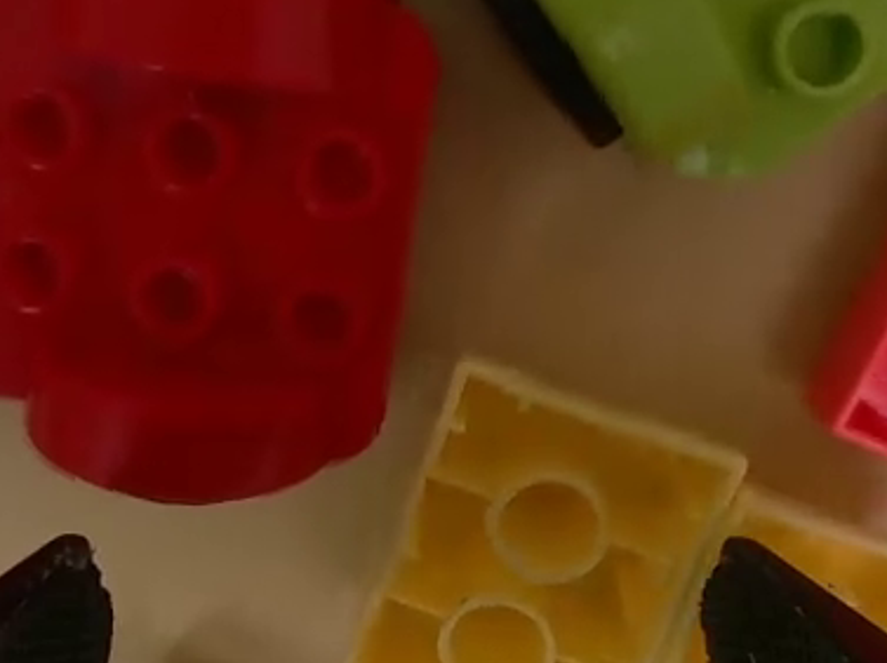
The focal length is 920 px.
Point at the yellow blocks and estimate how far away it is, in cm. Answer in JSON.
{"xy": [530, 591], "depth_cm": 10.4}
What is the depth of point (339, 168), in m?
0.092
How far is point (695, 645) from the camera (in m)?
0.105
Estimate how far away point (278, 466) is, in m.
0.096
